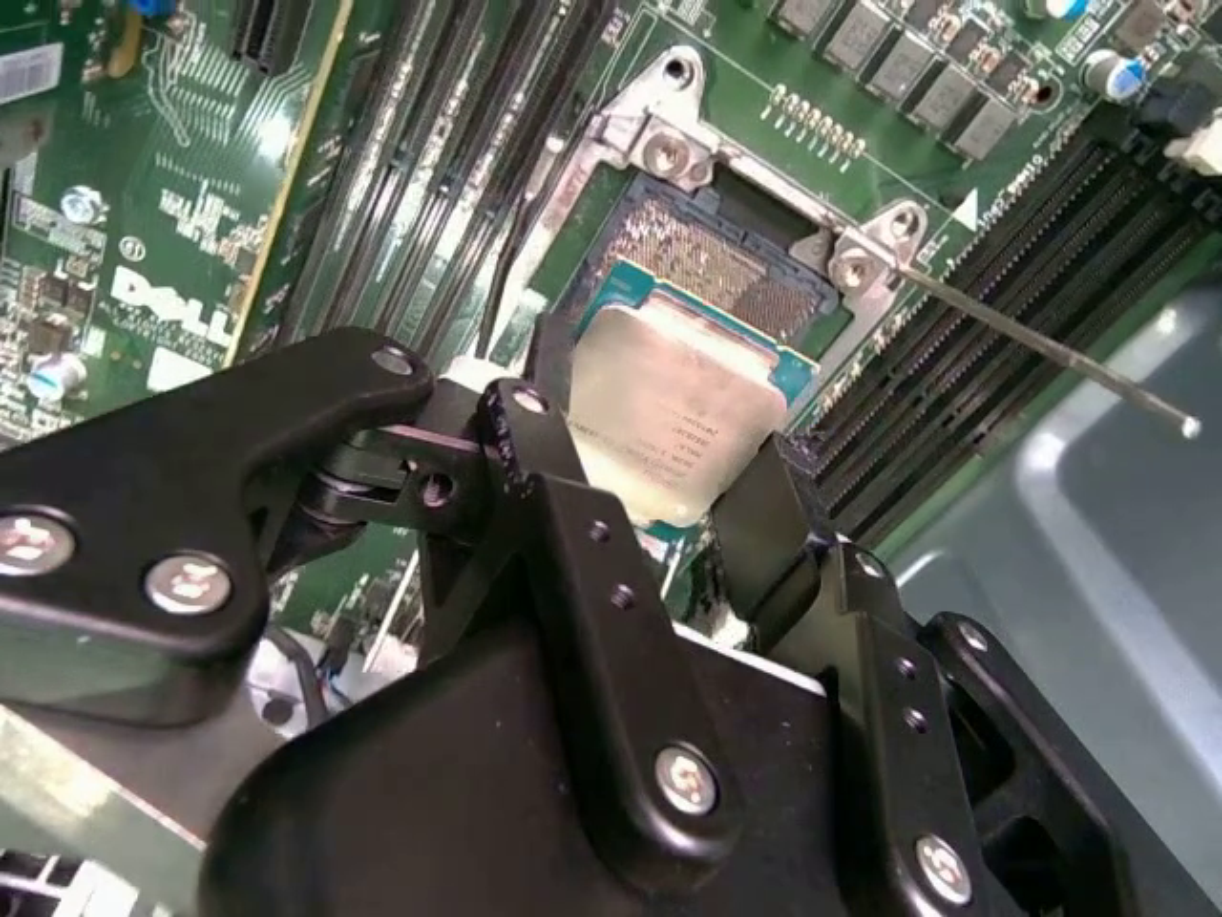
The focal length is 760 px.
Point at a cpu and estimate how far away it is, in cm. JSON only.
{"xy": [676, 402], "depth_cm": 14.4}
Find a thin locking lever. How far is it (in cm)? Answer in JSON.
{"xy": [1045, 342], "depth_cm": 11.7}
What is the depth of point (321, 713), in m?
0.21
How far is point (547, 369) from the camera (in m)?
0.13
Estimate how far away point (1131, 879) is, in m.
0.08
